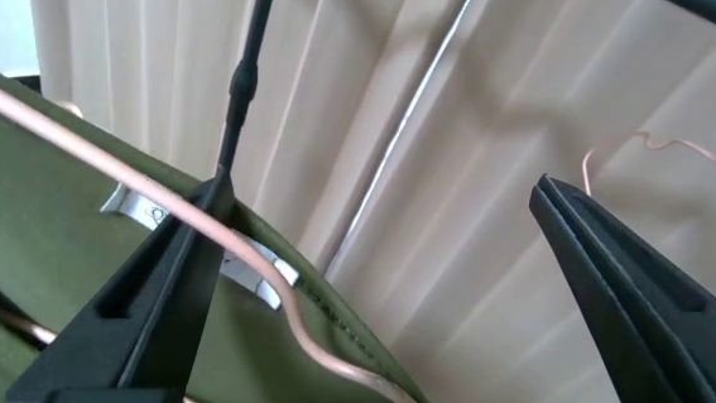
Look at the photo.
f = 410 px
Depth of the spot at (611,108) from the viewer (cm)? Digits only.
47.3

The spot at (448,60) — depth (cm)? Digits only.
54.1

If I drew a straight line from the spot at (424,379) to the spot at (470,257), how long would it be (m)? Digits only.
0.362

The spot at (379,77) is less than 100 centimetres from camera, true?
yes

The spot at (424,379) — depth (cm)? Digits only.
88.5

